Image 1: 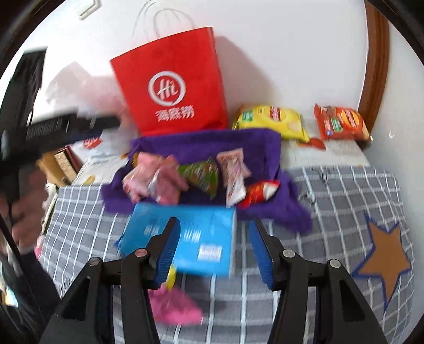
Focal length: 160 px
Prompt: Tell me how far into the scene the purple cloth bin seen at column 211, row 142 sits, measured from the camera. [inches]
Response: about 15.1 inches

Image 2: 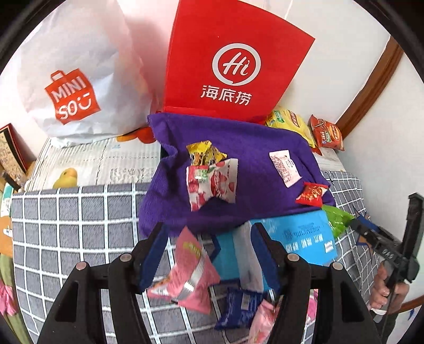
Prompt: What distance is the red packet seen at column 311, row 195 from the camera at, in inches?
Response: about 10.5 inches

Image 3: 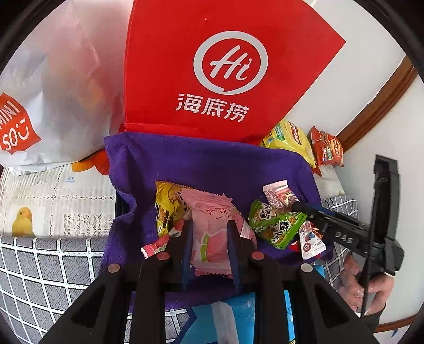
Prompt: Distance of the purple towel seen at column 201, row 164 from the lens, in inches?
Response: about 9.6 inches

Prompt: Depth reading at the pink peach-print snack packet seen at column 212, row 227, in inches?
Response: about 5.3 inches

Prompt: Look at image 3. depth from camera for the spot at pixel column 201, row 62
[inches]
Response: about 5.3 inches

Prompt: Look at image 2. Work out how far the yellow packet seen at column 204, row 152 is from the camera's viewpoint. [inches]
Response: about 8.4 inches

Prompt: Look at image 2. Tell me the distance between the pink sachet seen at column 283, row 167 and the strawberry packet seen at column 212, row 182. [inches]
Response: about 6.9 inches

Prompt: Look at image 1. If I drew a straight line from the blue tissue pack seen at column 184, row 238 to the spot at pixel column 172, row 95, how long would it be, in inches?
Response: about 11.5 inches

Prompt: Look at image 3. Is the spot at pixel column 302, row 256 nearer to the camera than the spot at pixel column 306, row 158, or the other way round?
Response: the spot at pixel column 302, row 256

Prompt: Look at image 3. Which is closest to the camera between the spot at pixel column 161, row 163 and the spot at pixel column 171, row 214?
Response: the spot at pixel column 171, row 214

